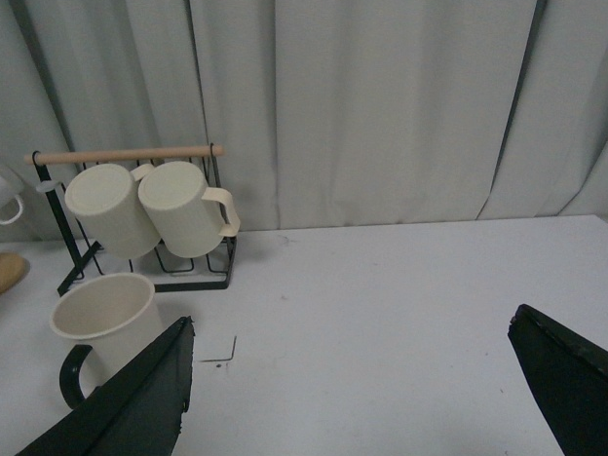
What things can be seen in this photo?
Mugs, a rack, a white table, curtains, black gripper fingers

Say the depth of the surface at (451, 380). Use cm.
39.0

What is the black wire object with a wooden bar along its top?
It is a rack for holding mugs.

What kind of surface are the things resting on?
They are resting on a plain white tabletop.

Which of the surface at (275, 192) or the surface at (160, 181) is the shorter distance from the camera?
surface at (160, 181)

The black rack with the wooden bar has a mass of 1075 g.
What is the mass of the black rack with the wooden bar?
The rack has a mass of 1075 g.

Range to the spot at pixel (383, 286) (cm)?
52.3

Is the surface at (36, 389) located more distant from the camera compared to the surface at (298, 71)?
no

